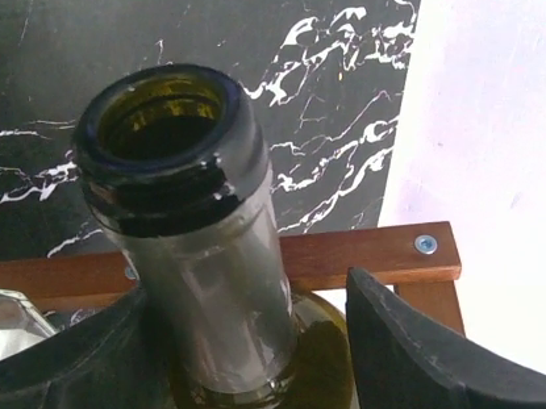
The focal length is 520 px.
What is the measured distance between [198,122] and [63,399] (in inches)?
1.73

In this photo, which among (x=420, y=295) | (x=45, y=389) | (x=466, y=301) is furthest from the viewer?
(x=466, y=301)

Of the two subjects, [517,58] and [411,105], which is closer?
[517,58]

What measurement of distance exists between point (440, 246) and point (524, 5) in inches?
10.57

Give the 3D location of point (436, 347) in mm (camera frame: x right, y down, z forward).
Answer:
(27, 24, 86)

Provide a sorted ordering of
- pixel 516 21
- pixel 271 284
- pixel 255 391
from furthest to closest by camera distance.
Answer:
pixel 516 21
pixel 255 391
pixel 271 284

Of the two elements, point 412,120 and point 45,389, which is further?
point 412,120

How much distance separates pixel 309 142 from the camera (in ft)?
1.27

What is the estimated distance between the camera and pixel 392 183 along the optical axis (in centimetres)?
52.8

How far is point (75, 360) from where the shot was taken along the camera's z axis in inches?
3.12

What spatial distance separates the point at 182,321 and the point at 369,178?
40.9cm

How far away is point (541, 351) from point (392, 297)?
18.03 inches

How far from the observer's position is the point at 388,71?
417 mm

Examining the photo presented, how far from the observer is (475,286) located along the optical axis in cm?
51.6

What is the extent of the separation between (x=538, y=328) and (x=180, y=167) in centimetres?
50.2

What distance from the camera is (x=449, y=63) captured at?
1.386 ft

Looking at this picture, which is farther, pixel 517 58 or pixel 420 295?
pixel 517 58

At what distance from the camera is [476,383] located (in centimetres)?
6.9

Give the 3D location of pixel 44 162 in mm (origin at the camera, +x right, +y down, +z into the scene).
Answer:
(-107, -20, 238)

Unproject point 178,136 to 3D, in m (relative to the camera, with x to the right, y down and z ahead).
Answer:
(-0.015, -0.011, 0.083)

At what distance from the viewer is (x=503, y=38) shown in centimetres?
38.2

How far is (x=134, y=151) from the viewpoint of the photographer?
0.265ft

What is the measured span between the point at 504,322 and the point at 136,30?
0.44 meters
